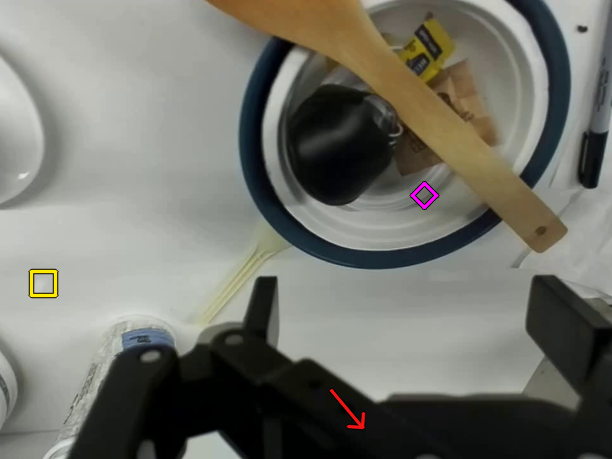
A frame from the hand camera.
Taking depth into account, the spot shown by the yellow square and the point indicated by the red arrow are 346 millimeters apart.
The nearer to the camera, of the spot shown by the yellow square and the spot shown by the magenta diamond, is the spot shown by the magenta diamond.
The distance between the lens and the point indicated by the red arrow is 79 millimeters.
